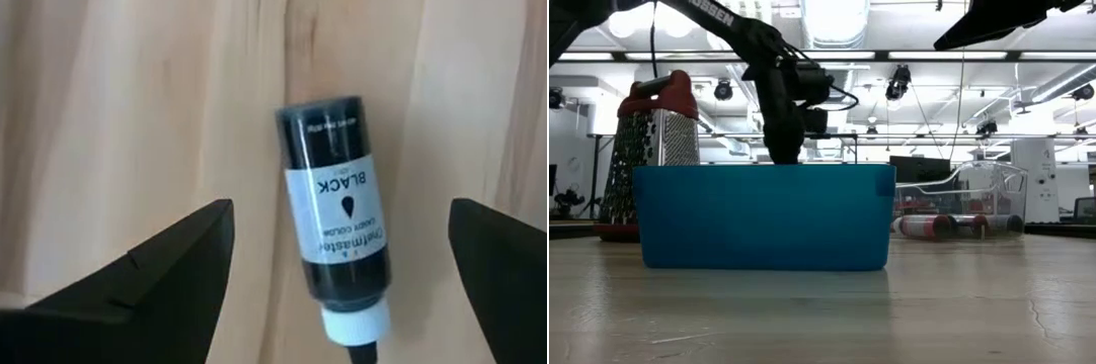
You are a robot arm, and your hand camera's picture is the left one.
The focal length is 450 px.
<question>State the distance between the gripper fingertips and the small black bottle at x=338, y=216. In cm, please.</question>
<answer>5.5</answer>
